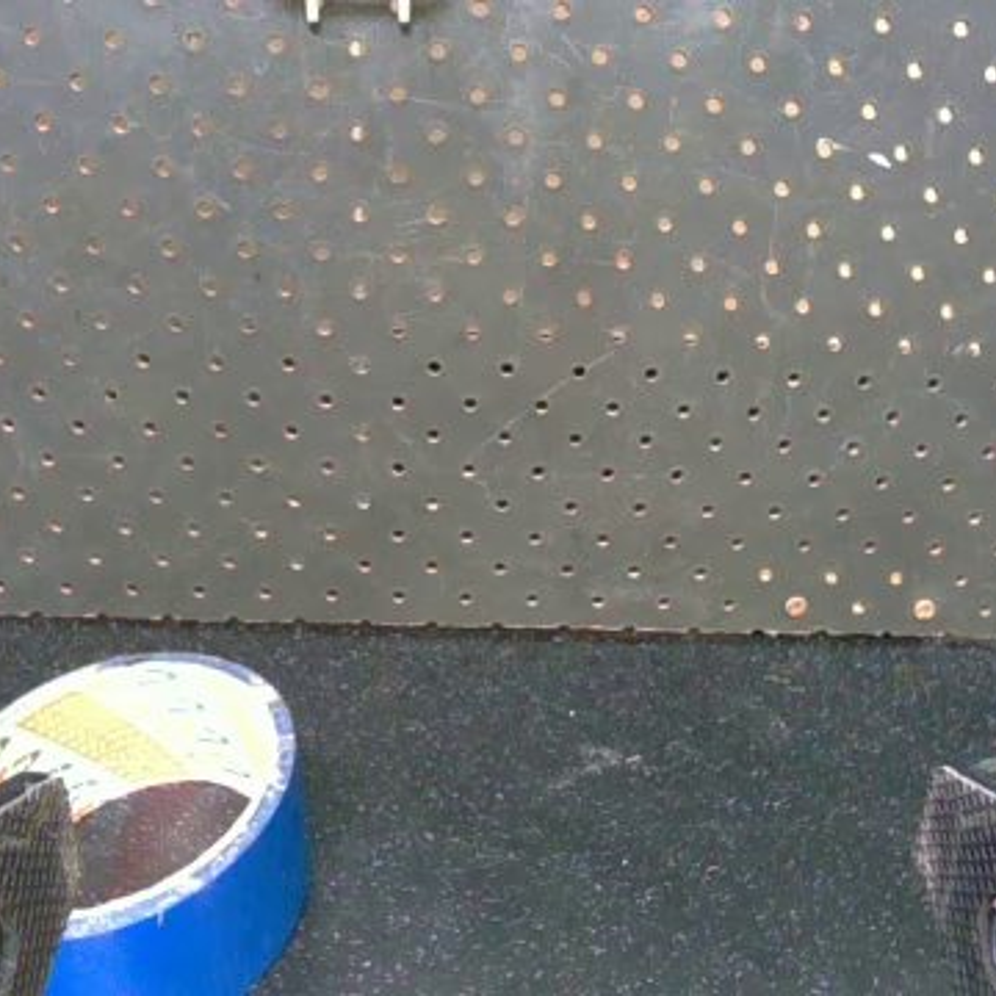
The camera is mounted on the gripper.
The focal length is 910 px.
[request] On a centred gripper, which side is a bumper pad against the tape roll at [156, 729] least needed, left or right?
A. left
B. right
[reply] B
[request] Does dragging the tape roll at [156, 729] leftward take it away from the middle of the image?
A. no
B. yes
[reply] B
